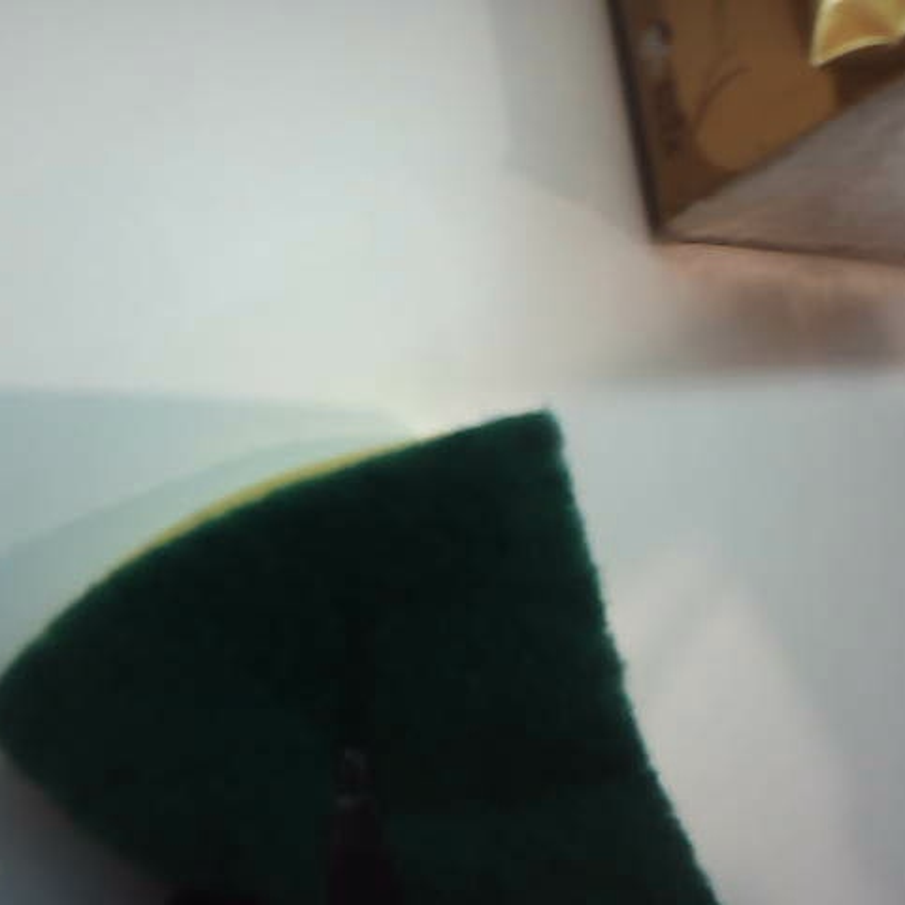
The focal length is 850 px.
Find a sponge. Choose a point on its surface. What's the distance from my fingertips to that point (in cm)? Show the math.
Where the fingertips would meet: at (307, 797), depth ~ 9.5 cm
Sponge: at (394, 604), depth ~ 9.1 cm
Ahead = object depth - fingertip depth = 9.1 - 9.5 = -0.4 cm
Right of the fingertips ~ 1.0 cm
Down from the fingertips ~ -2.2 cm
Distance = sqrt(ahead**2 + right**2 + down**2) = sqrt((-0.4)**2 + 1.0**2 + (-2.2)**2) = 2.4 cm
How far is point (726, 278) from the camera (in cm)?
15.9
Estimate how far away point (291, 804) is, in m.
0.08
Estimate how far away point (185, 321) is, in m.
0.11
